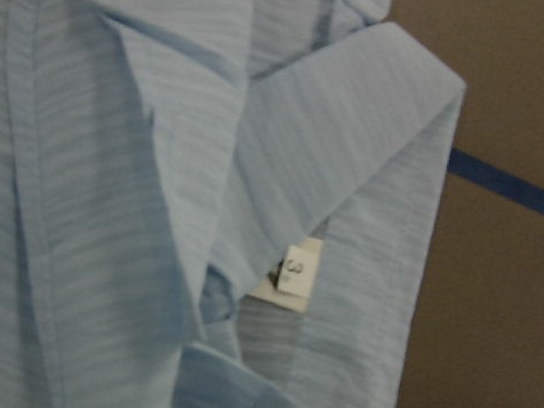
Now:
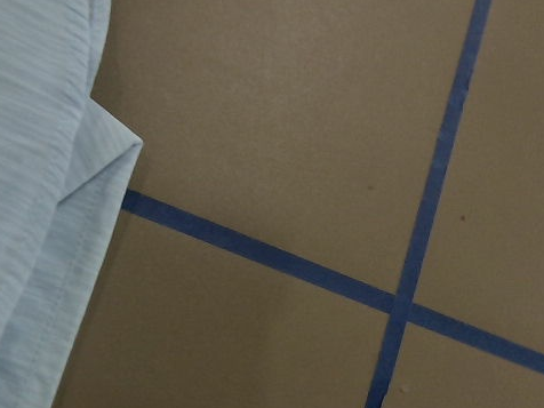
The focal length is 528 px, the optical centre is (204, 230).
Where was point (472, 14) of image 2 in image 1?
out of view
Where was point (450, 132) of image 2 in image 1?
out of view
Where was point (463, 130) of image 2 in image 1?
out of view
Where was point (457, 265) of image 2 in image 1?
out of view
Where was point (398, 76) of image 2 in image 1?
out of view
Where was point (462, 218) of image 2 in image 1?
out of view
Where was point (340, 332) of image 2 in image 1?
out of view
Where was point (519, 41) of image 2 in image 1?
out of view
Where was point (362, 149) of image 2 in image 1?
out of view
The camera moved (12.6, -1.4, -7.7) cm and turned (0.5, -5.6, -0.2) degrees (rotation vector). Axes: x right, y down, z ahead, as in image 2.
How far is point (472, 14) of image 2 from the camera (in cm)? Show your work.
Same point in image 1: out of view, so can't triangulate
Depth ≈ 31.6 cm
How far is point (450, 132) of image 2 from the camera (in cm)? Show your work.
Same point in image 1: out of view, so can't triangulate
Depth ≈ 30.2 cm
